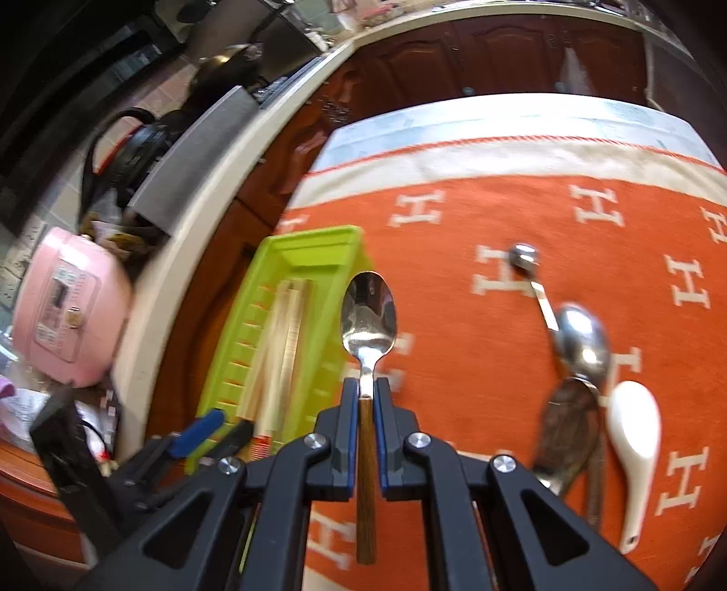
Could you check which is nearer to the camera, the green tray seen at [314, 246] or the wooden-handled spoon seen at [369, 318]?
The wooden-handled spoon.
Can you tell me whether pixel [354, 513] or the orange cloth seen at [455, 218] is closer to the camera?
Pixel [354, 513].
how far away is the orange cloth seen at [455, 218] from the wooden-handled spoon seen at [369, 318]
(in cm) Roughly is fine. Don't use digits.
Fifteen centimetres.
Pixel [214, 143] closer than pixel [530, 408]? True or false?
False.
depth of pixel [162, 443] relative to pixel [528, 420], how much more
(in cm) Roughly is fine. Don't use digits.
Two centimetres.
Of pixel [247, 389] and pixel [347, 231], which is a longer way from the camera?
Pixel [247, 389].
